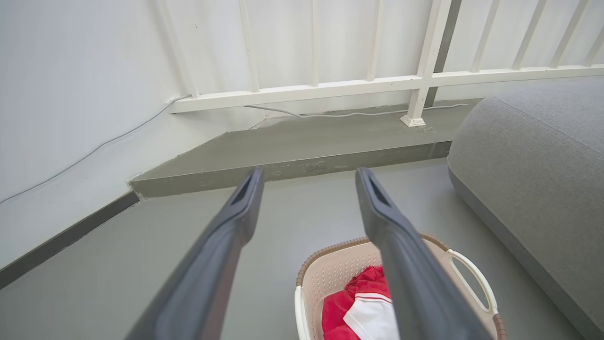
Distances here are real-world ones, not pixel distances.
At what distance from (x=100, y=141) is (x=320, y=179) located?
2.061 ft

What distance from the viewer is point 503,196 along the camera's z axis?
1.536ft

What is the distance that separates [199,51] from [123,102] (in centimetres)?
27.2

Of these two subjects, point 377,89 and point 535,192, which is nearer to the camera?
point 535,192

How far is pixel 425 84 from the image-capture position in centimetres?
80.0

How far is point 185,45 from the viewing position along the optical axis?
67.7 cm

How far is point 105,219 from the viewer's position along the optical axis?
0.66 m

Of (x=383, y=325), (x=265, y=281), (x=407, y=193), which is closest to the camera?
(x=383, y=325)

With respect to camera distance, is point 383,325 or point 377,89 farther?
point 377,89

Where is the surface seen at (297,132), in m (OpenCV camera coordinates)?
(-0.016, -0.112, 0.886)

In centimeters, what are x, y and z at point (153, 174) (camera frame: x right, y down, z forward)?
(-46.1, 4.0, 71.1)

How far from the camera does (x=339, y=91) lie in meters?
0.76

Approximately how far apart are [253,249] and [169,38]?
1.994 ft

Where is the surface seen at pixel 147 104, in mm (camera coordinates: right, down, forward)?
(-439, -164, 648)

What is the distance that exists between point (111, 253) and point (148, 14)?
62.7 cm

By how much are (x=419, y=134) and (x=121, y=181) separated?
989 millimetres

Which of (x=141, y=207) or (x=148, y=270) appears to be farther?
(x=141, y=207)

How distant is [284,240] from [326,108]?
637 millimetres

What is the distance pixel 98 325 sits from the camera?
443 millimetres

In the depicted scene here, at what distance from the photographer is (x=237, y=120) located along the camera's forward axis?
938mm

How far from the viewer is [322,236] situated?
59.6 cm

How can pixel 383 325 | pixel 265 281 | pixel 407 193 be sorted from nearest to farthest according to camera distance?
pixel 383 325
pixel 265 281
pixel 407 193

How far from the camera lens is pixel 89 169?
0.59 m
